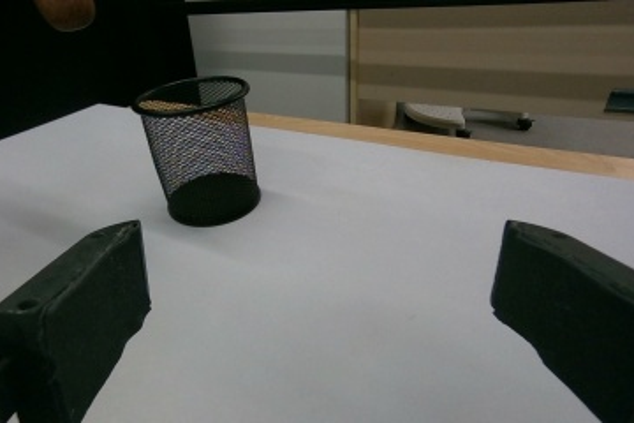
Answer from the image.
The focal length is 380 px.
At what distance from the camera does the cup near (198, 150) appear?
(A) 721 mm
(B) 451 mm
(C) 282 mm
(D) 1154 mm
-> C
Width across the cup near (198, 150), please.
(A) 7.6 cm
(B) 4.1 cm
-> A
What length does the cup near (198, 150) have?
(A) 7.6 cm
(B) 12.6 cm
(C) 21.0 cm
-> B
